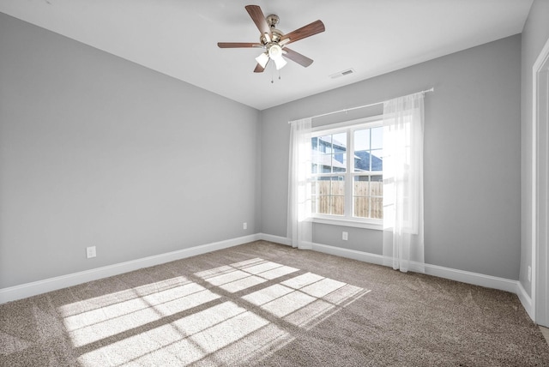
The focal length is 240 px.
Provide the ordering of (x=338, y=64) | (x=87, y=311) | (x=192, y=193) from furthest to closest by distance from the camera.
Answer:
(x=192, y=193)
(x=338, y=64)
(x=87, y=311)

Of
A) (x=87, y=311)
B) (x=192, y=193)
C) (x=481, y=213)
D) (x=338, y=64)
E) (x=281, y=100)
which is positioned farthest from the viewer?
(x=281, y=100)

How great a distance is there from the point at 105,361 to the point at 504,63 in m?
4.46

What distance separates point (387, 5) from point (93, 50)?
3241 mm

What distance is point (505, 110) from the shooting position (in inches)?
103

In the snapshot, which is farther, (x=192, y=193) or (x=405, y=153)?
(x=192, y=193)

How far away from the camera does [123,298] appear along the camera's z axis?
7.90 ft

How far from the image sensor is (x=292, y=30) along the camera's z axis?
259cm

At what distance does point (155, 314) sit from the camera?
213cm

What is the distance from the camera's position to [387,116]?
3.40 m

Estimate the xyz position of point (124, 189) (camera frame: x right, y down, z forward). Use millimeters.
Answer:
(-1947, 73, 3150)

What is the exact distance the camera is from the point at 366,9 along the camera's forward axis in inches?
88.8

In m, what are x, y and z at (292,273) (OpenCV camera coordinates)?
(0.23, 1.17, 3.16)

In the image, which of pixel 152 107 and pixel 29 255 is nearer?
pixel 29 255

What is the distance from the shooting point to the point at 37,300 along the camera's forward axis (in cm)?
234

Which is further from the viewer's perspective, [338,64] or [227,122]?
[227,122]

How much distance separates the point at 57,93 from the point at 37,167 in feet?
2.72

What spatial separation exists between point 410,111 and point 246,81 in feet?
7.83

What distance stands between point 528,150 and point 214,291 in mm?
3384

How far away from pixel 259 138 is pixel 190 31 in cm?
269

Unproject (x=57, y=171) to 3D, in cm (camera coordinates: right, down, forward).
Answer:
(-234, -13, 262)

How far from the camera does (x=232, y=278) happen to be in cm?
297

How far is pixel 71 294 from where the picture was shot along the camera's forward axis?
2479 mm
